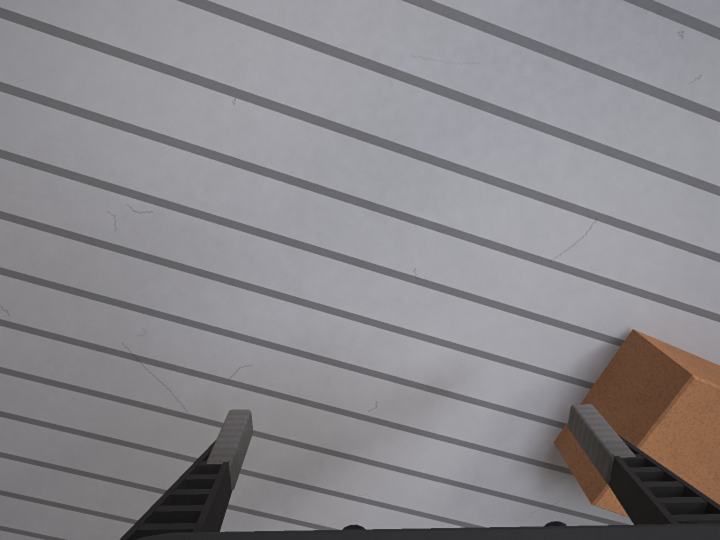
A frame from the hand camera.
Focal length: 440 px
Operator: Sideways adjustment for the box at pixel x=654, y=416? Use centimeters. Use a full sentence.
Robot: Measured sideways from the fingers, the position of the box is 9.0 cm right.
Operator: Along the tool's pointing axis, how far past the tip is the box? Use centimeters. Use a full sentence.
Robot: The along-axis distance from the fingertips to the box works out to 1.8 cm.
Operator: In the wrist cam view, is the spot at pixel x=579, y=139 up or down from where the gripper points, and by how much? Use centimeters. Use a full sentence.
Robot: The up/down offset of the spot at pixel x=579, y=139 from the tool axis, in the gripper's own frame, is 8.1 cm up.
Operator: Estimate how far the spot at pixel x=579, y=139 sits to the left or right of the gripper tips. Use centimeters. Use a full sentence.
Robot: The off-center distance of the spot at pixel x=579, y=139 from the gripper centerline is 6.3 cm right.
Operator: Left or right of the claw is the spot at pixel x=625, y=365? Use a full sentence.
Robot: The lateral correction needed for the spot at pixel x=625, y=365 is to the right.
